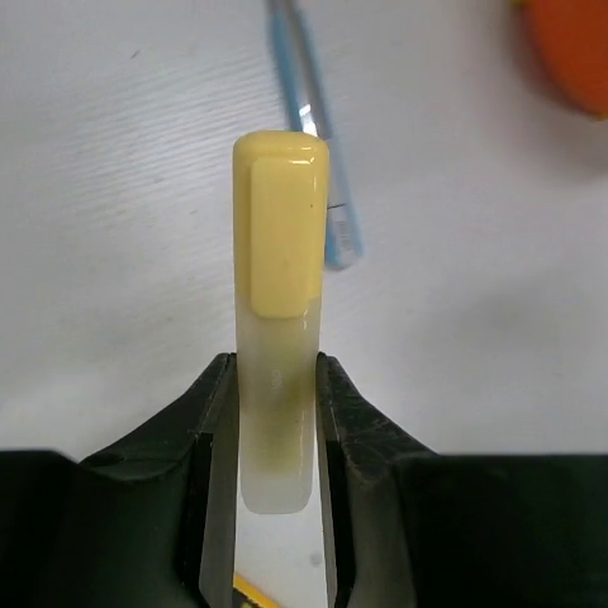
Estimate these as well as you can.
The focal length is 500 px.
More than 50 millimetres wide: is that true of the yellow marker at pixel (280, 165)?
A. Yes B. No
B
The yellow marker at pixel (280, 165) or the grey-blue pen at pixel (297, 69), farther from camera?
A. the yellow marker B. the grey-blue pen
B
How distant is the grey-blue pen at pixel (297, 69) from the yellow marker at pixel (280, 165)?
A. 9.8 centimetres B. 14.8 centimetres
B
